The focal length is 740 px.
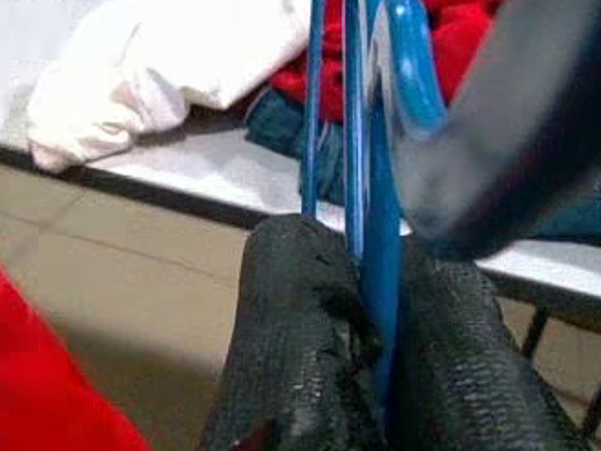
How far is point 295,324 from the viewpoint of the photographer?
0.215 feet

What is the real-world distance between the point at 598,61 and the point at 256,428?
0.036 m

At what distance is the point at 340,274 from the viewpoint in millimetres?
73

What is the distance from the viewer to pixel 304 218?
83 mm

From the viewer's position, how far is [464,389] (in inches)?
2.44

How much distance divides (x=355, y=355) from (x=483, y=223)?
17 mm

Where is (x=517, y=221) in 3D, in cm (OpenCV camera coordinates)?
(1.5, 0.0, 5.3)

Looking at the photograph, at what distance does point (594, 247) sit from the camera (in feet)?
1.236

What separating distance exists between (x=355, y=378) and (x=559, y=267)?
327mm

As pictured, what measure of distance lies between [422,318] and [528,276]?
30.4cm

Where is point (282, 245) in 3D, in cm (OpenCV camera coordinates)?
(-0.2, 0.2, 7.7)

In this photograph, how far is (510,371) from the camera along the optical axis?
65 millimetres

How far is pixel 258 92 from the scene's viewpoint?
0.409 meters

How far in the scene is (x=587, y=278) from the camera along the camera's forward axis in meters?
0.361

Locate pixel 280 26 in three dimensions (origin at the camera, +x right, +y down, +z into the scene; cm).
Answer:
(-1.2, -11.1, 41.0)

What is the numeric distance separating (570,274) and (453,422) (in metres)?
0.325

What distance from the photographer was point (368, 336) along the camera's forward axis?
68 mm
